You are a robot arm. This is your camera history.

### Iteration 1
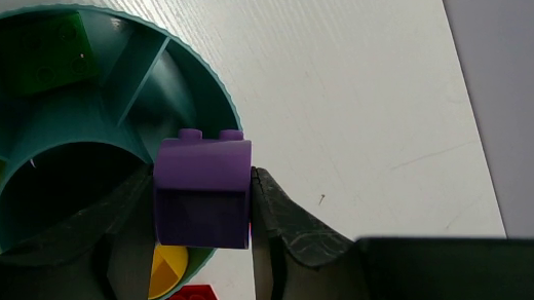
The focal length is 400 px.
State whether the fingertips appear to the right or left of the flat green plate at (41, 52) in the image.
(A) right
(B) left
(A) right
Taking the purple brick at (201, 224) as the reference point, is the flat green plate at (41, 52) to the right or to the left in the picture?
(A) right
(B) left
(B) left
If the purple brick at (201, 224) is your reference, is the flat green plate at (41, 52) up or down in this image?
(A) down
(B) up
(B) up

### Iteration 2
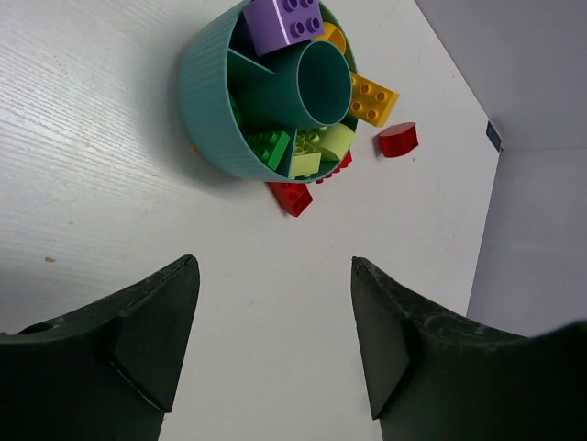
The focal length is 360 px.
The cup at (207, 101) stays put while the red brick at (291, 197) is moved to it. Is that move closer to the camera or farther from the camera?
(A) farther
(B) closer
(B) closer
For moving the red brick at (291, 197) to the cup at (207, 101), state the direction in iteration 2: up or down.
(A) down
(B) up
(B) up
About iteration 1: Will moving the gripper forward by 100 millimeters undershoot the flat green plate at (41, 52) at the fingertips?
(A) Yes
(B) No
(B) No
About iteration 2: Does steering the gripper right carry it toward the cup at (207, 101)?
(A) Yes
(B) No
(B) No
